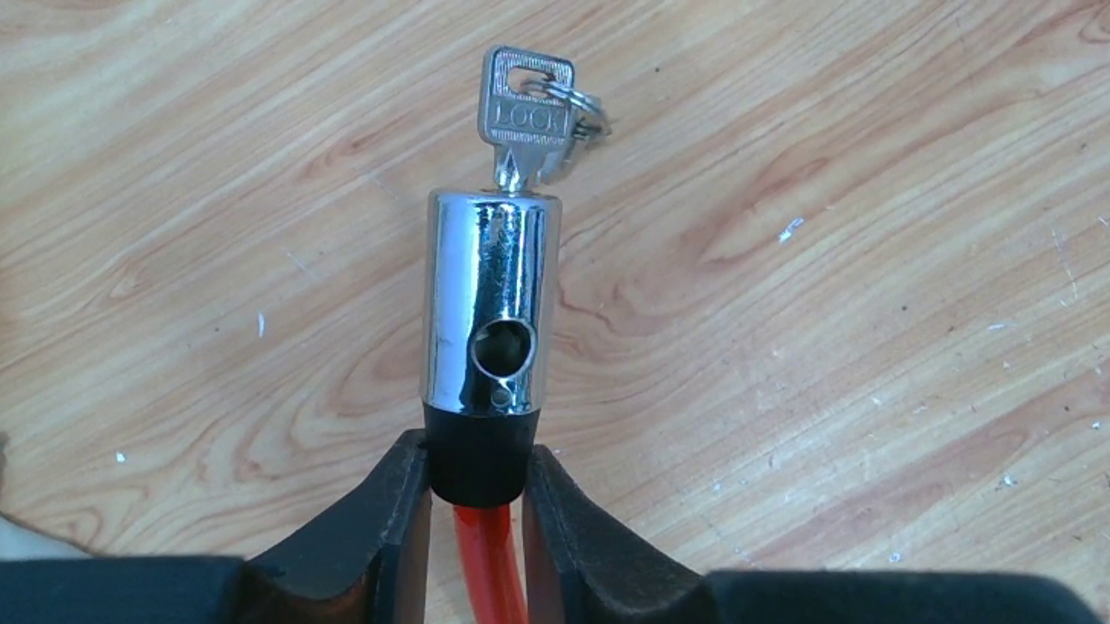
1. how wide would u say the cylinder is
approx. 0.9 inches
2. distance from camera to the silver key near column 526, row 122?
approx. 4.7 inches
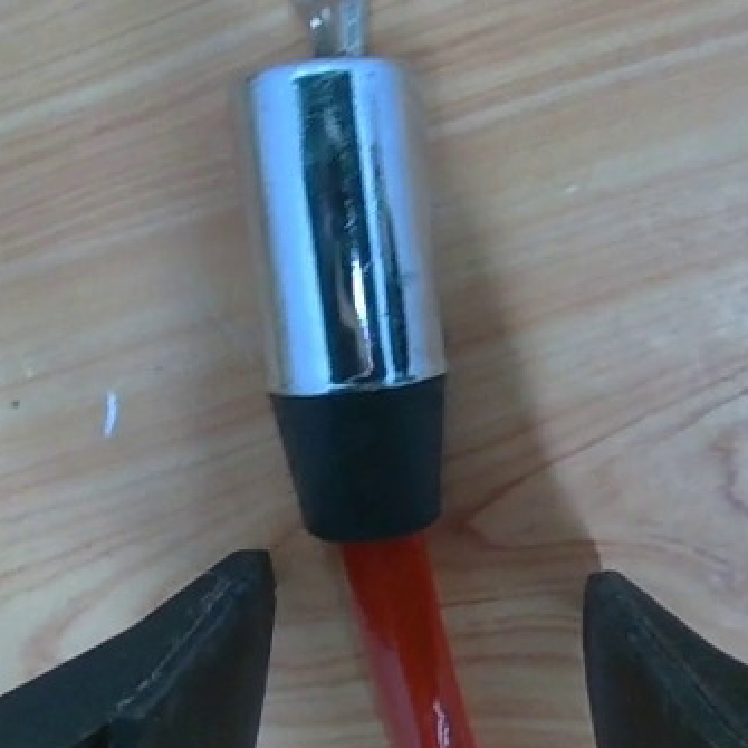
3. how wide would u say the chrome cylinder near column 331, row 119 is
approx. 0.9 inches
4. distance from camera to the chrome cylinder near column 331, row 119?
approx. 4.6 inches
